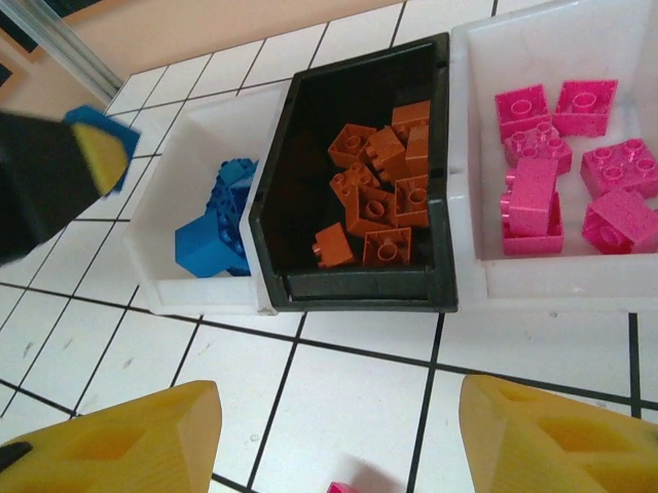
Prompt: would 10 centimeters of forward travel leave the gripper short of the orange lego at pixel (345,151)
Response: Yes.

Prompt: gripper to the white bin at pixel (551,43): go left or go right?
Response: It's right for the white bin at pixel (551,43).

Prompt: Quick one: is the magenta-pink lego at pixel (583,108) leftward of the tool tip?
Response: No.

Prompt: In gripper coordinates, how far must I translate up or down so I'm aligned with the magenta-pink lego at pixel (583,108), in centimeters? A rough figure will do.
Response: The gripper should go 4 centimeters up.

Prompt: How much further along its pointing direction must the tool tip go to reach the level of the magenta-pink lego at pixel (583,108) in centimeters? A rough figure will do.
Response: About 21 centimeters.

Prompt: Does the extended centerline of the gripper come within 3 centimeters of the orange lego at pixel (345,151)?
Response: Yes.

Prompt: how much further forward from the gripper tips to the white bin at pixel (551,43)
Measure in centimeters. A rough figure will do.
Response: About 21 centimeters, forward only.

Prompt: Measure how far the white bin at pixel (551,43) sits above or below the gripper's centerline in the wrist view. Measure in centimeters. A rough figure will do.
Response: Approximately 8 centimeters up.

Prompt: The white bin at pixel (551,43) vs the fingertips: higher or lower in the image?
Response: The white bin at pixel (551,43) is higher in the image.

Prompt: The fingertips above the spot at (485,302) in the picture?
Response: No.

